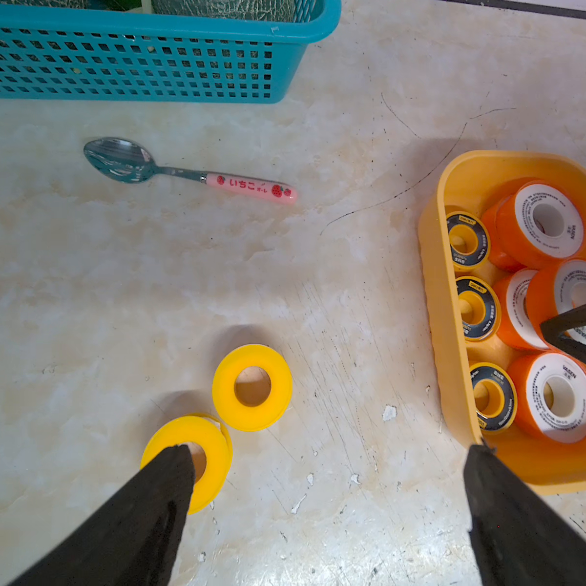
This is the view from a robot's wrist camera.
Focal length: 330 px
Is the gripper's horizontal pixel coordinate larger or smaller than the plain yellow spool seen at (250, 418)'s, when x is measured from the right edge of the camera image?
smaller
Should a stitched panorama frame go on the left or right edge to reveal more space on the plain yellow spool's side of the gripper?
left
